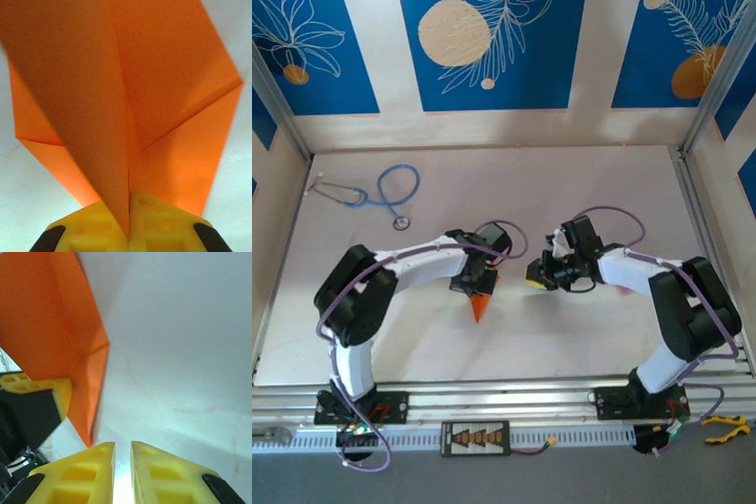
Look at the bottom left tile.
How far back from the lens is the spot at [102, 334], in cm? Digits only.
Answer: 15.8
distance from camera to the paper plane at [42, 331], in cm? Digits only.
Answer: 16.8
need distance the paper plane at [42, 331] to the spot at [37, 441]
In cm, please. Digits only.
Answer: 9.2
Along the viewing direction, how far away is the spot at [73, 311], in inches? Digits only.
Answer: 6.7
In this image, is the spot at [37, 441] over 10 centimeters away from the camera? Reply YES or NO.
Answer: YES
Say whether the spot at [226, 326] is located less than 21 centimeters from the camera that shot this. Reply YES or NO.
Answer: YES
